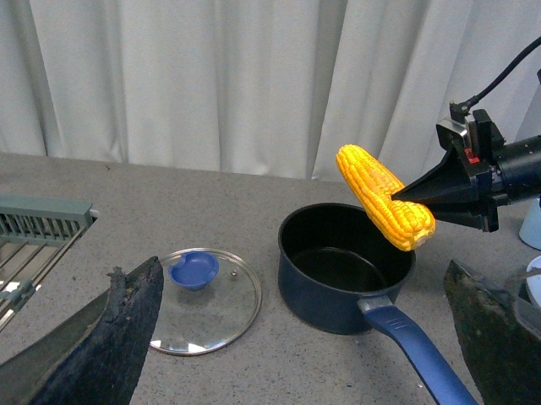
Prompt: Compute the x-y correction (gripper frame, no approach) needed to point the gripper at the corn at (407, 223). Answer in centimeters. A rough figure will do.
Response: right: 12, down: 10

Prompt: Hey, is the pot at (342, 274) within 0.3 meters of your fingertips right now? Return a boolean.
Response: false

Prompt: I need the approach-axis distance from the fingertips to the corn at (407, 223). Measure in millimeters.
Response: 183

